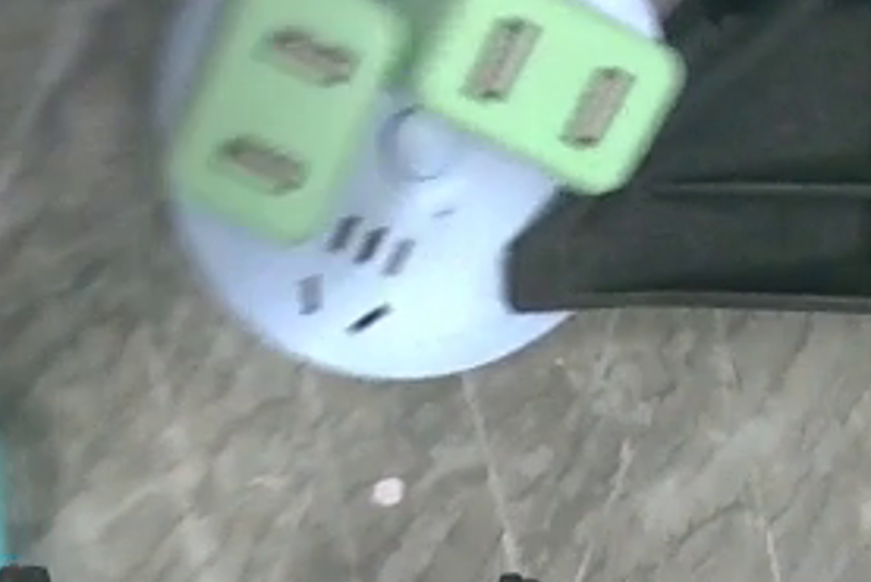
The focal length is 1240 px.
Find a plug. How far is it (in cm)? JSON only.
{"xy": [300, 67], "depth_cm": 18.3}
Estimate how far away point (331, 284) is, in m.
0.245
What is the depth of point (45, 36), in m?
0.260
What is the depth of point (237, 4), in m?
0.179
